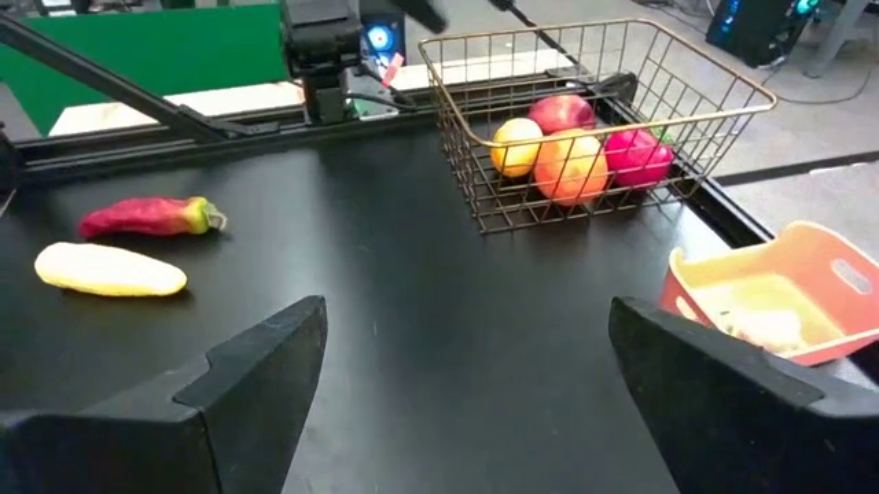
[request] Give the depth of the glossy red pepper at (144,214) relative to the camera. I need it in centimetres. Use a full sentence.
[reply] The glossy red pepper at (144,214) sits 41.6 cm from the camera.
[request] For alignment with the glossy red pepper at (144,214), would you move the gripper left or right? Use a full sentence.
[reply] To center on the glossy red pepper at (144,214), the arm must translate left.
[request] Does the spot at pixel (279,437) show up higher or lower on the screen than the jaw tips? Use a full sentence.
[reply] The spot at pixel (279,437) is lower in the 2D image.
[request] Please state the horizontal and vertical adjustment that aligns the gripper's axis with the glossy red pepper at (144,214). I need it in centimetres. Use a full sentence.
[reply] The in-plane displacement from the gripper axis to the glossy red pepper at (144,214) amounts to 28.5 cm left and 6.5 cm down.
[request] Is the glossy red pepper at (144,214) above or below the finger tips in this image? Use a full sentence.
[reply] The glossy red pepper at (144,214) appears above the finger tips in the image.
